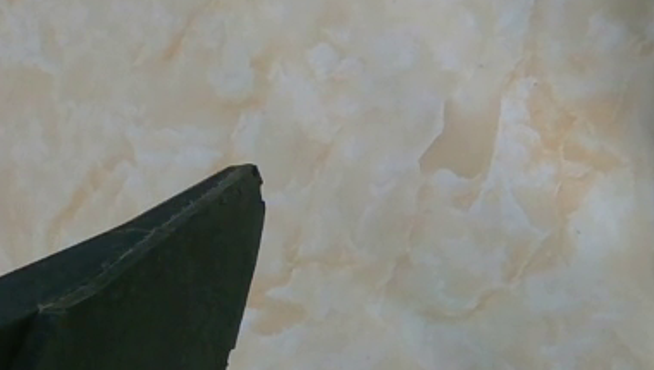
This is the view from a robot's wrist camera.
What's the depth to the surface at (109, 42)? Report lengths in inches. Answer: The surface at (109, 42) is at a depth of 16.4 inches.
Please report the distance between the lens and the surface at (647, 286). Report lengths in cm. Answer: The camera is separated from the surface at (647, 286) by 24.7 centimetres.
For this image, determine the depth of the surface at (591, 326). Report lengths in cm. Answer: Relative to the camera, the surface at (591, 326) sits at a depth of 25.8 centimetres.
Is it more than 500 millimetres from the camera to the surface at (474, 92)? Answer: No
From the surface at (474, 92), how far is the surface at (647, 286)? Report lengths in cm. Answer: As the crow flies, the surface at (474, 92) to the surface at (647, 286) is 9.9 centimetres.
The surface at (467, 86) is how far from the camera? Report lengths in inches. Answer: In this image, the depth of the surface at (467, 86) is roughly 11.5 inches.
